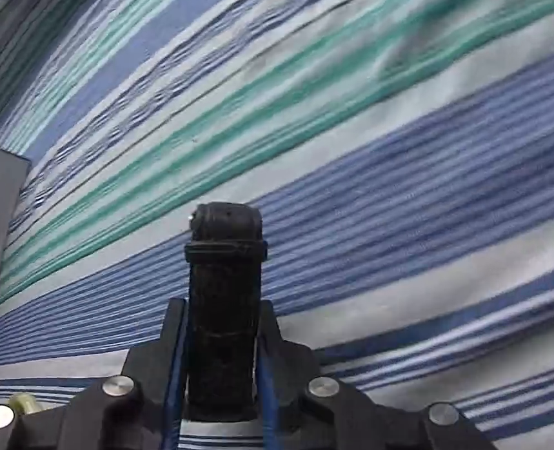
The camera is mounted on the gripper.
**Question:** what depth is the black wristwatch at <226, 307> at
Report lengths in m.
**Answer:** 0.101 metres

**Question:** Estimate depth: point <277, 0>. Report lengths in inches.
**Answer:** 7.4 inches

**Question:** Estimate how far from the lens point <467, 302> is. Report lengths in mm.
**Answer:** 105 millimetres

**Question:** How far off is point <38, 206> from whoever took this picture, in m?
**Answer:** 0.308 metres

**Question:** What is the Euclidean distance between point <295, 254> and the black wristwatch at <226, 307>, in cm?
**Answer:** 4.9 centimetres

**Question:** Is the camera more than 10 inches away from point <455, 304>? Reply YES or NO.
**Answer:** NO

